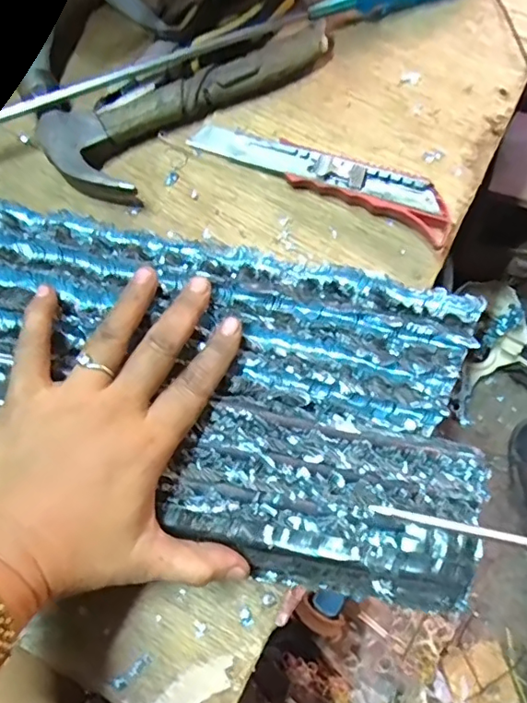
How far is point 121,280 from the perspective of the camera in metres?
0.30

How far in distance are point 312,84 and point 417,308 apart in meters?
0.19

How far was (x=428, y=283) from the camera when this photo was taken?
0.34m

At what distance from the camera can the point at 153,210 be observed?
1.154 feet

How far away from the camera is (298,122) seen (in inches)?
14.54

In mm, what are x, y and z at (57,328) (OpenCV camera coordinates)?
(-107, -12, 283)

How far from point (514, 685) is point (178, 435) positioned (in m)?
0.54

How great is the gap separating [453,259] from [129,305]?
1.449 feet

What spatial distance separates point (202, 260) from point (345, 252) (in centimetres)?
9.6

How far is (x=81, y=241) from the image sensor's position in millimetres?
302

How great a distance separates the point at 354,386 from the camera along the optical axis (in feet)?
0.97

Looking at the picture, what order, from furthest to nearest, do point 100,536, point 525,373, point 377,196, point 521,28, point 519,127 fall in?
point 525,373 > point 519,127 > point 521,28 > point 377,196 > point 100,536

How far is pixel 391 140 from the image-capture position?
367mm

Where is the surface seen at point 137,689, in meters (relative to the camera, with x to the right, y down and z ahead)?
(-0.065, 0.175, 0.281)

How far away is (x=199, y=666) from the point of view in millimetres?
283

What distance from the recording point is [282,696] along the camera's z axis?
566 millimetres

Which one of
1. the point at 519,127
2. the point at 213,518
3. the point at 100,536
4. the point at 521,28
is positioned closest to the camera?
the point at 100,536

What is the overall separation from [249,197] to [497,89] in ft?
0.63

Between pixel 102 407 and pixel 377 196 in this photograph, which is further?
pixel 377 196

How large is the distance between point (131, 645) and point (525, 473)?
476mm

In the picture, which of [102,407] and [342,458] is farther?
[342,458]

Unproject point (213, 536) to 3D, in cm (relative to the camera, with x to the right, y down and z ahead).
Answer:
(-2.5, 9.2, 27.2)
